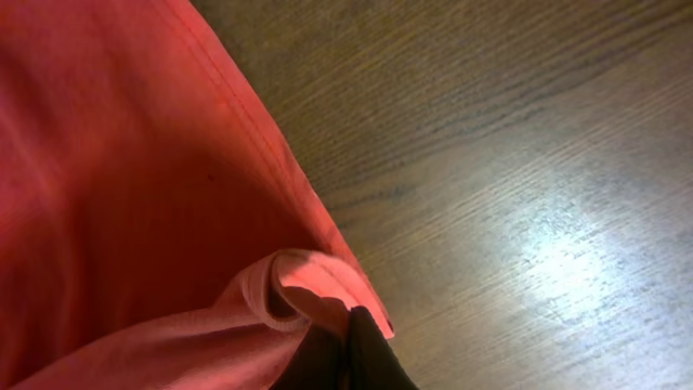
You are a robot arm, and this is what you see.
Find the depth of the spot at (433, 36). 6.6 inches.
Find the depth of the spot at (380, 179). 7.3 inches.
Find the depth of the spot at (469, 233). 7.6 inches.
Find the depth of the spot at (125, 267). 7.8 inches.
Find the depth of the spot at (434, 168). 7.2 inches.
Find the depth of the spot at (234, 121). 6.9 inches.
